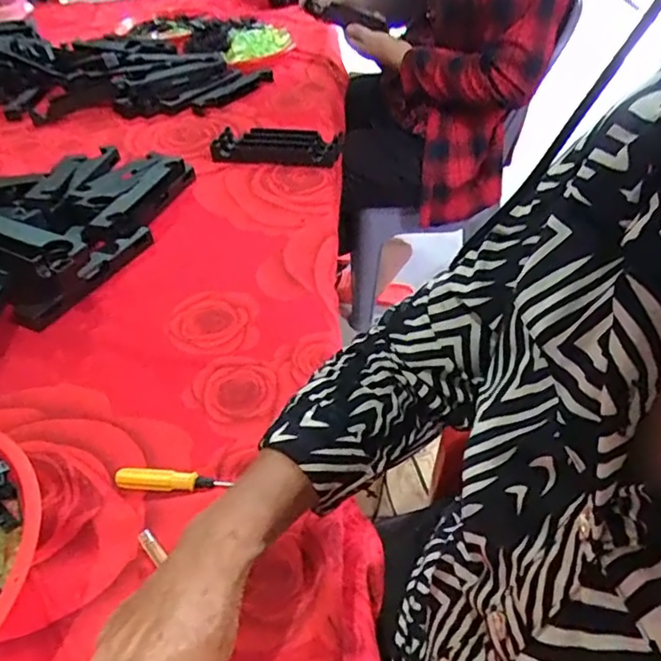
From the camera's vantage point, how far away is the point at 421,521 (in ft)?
1.845

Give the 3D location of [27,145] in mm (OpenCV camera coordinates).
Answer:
(-511, -312, 994)

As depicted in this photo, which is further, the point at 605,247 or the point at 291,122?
the point at 291,122

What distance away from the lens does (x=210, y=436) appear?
0.534 metres

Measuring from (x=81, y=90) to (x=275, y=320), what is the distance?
0.746m

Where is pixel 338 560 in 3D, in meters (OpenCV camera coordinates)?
(0.006, 0.174, 0.446)

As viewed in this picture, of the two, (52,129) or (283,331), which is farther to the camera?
(52,129)

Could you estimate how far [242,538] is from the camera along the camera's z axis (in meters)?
0.324

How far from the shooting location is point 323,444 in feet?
1.217

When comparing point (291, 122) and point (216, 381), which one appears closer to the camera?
point (216, 381)

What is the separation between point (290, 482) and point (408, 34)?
40.69 inches

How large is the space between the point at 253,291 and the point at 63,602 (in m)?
0.388

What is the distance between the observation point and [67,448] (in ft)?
1.739

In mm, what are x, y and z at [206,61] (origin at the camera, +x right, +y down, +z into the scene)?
(-246, -535, 1170)

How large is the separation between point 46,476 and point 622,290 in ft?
1.578

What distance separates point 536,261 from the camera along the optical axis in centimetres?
29.6

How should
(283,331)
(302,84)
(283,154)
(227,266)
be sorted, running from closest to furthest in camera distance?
(283,331) < (227,266) < (283,154) < (302,84)

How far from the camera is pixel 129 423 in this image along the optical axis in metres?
0.547

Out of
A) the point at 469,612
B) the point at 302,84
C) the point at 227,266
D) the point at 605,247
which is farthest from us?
the point at 302,84

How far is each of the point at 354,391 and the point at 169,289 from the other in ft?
1.236

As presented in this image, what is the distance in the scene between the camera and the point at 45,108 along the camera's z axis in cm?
113.2

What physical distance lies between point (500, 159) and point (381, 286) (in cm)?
42.6

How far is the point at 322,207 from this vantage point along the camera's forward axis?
848 millimetres
